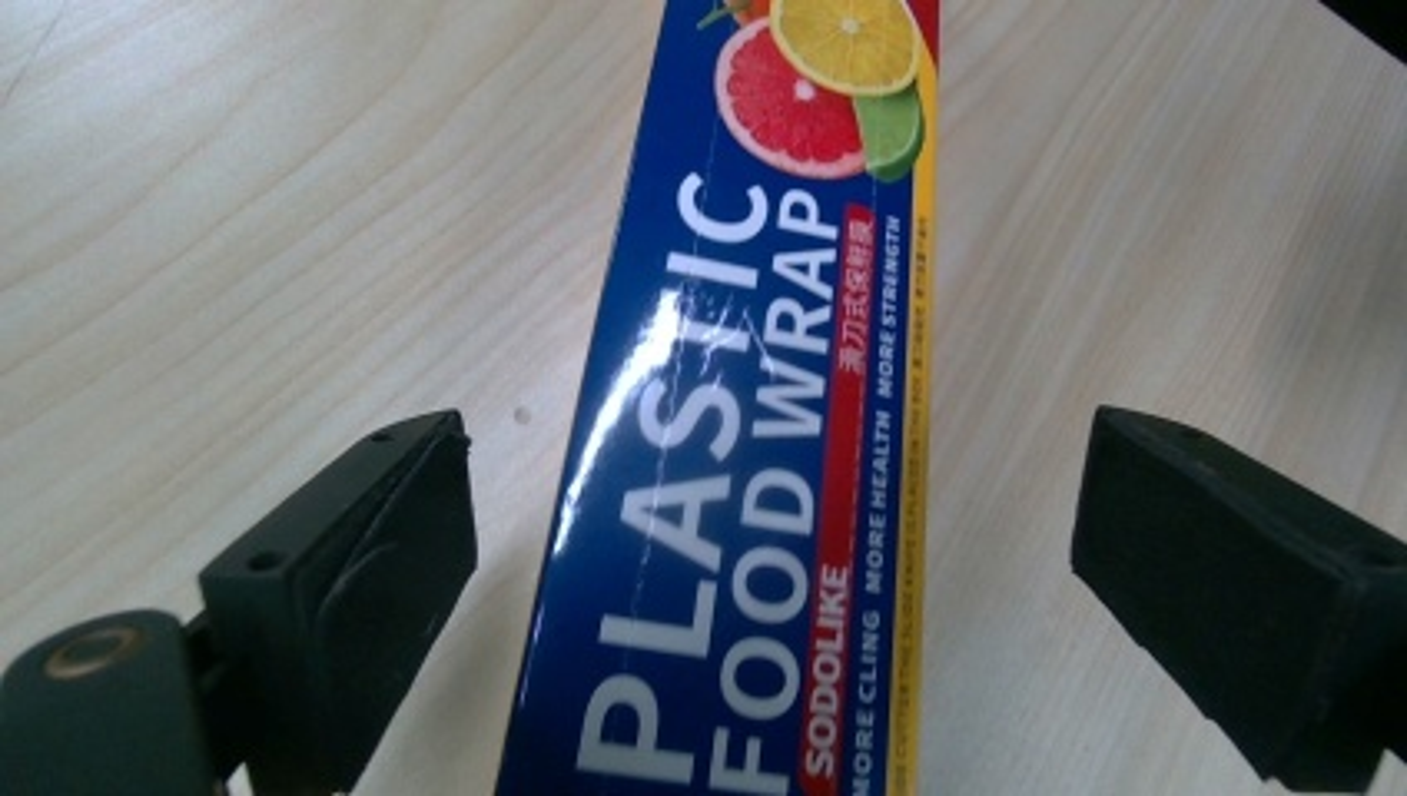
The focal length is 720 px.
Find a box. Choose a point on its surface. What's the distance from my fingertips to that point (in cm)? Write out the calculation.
Where the fingertips would meet: pixel (765, 446), depth ≈ 11.4 cm
Box: pixel (721, 678), depth ≈ 8.7 cm
Forward = object depth - fingertip depth = 8.7 - 11.4 = -2.7 cm
Right of the fingertips ≈ -0.7 cm
Down from the fingertips ≈ 2.6 cm
Straight-line distance = √(forward² + right² + down²) = √((-2.7)² + (-0.7)² + 2.6²) = 3.8 cm
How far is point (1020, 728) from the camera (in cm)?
15.0
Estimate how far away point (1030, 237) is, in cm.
19.3
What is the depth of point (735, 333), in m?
0.10
